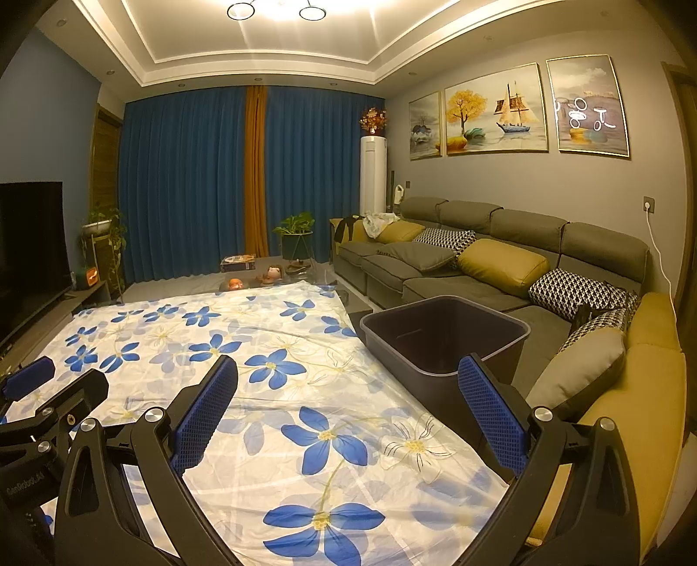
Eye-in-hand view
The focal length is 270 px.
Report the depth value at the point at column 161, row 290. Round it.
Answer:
approx. 250 cm
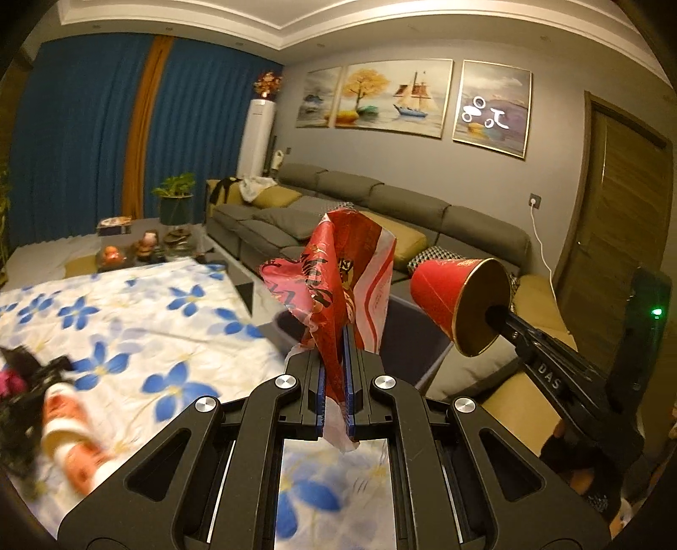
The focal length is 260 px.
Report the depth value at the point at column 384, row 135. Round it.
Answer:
approx. 208 cm
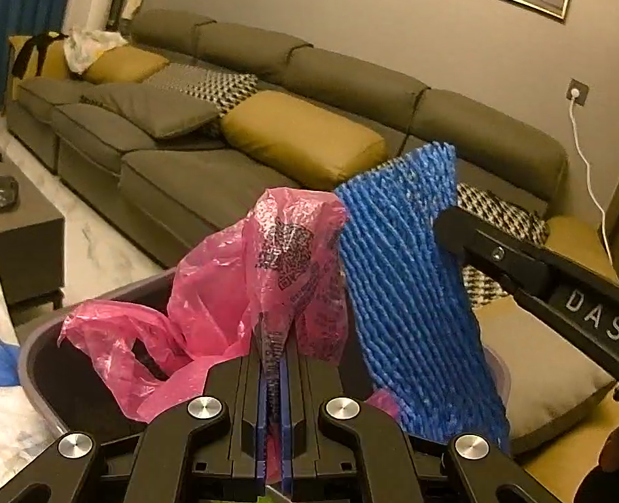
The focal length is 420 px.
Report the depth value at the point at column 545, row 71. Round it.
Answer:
approx. 141 cm
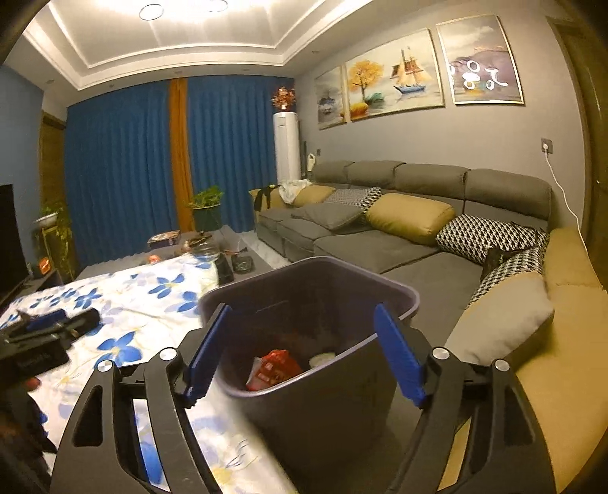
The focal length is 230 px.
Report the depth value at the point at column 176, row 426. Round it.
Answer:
approx. 4 cm
